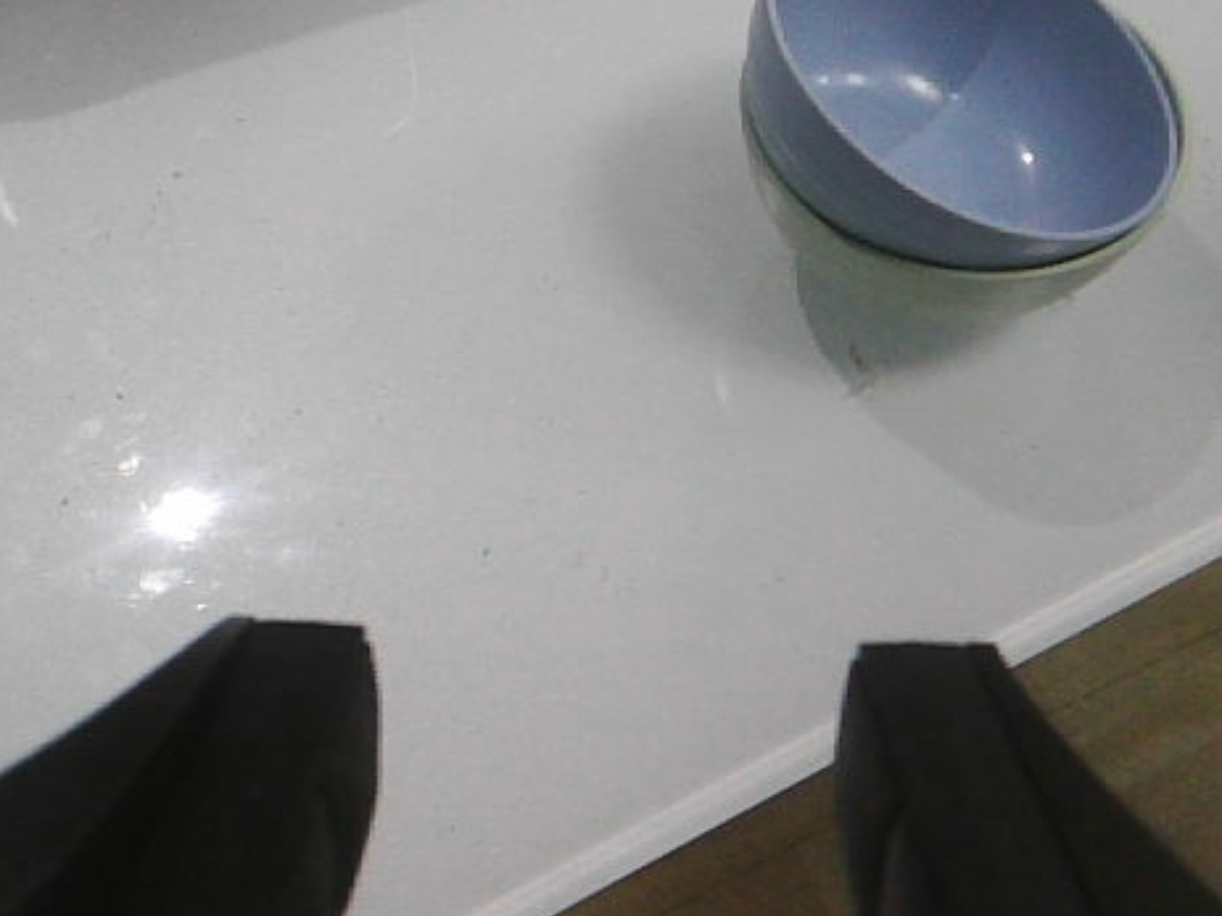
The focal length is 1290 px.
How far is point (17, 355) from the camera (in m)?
0.412
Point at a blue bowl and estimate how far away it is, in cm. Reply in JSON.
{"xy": [946, 96], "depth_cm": 44.7}
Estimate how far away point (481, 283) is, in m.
0.427
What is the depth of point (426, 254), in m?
0.433
